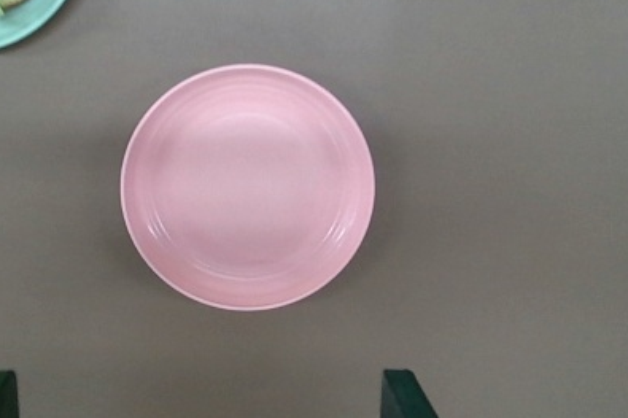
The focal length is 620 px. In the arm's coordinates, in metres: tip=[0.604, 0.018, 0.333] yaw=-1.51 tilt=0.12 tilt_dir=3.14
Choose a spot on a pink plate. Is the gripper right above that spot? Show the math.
Pink plate: pixel (247, 167)
Spot straight below the gripper: (230, 139)
Gap right in the image ≈ 0.013 m
Gap up in the image ≈ -0.024 m
Image right, in the arm's axes = (cos(yaw), sin(yaw)) = (cos(-1.51), sin(-1.51)) = (0.061, -0.998)
Image up, in the arm's axes = (-sin(yaw), cos(yaw)) = (0.998, 0.061)
Move = gap right × image right + gap up × image up = 0.013 × (0.061, -0.998) + (-0.024) × (0.998, 0.061) = (-0.023, -0.014) m
Goal = tip + move = (0.604, 0.018) + (-0.023, -0.014) = (0.581, 0.004) m
Length of the move = √((-0.023)² + (-0.014)²) = 0.027 m
Lined up (within 0.02 m)? 0.027 ≥ 0.02, so no
